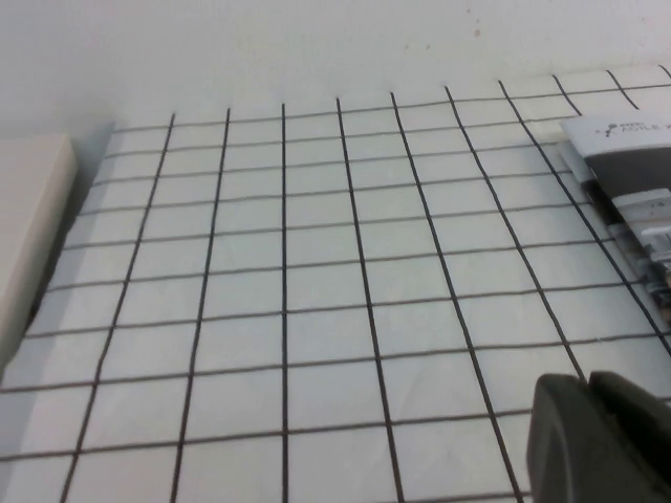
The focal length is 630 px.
[request] Which of the two, the surface at column 463, row 173 or the surface at column 82, row 453, is further from the camera?
[reply] surface at column 463, row 173
[request] What is the depth value of the surface at column 395, row 68? In inches, please. Leave out the unit.
[reply] 22.2
[request] Say which is more distant from the camera: the surface at column 537, row 93 or the surface at column 564, row 290.
[reply] surface at column 537, row 93
[request] Depth of the surface at column 295, row 430 from the viewer? In inches, please. Leave out the unit.
[reply] 12.6
[request] What's the distance from my viewpoint to the surface at column 190, row 72? In inches, please. Leave out the unit.
[reply] 21.7
[request] Length of the straight line joining the surface at column 463, row 173 and the surface at column 190, row 72? In inches, please. Leave out the unit.
[reply] 9.9
